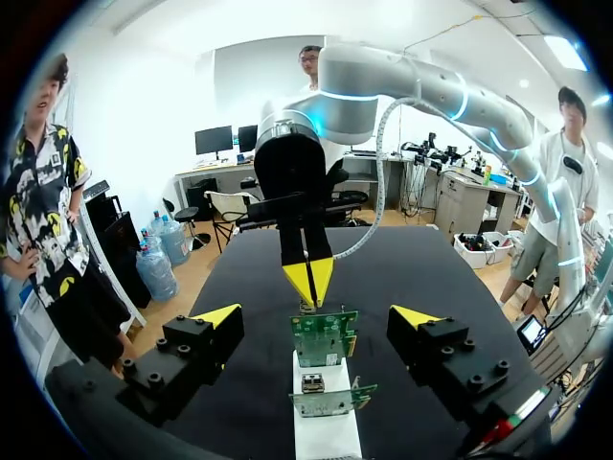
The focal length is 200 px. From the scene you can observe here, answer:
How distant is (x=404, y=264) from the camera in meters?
0.465

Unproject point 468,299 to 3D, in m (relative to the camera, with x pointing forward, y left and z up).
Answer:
(0.338, -0.346, -0.146)

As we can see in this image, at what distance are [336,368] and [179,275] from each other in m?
1.781

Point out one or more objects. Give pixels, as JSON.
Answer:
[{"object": "metal port", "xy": [313, 384]}]

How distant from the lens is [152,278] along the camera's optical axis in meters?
1.123

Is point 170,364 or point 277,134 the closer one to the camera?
point 170,364

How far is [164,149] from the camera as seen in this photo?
1.747 meters

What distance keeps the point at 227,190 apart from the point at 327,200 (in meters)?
2.817

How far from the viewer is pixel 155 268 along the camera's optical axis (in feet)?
3.683

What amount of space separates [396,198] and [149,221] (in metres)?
3.030

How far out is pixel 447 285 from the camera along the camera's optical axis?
38.9cm

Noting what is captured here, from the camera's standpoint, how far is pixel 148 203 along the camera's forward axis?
156.7 centimetres

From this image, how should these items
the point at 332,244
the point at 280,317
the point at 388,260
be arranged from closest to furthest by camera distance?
the point at 280,317 < the point at 388,260 < the point at 332,244

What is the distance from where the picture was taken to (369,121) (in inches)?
9.63

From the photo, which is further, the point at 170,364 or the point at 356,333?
the point at 356,333

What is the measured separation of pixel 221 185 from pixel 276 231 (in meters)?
2.443

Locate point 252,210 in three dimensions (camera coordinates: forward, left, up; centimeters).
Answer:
(21.0, 6.8, 2.6)

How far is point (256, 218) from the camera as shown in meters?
0.212
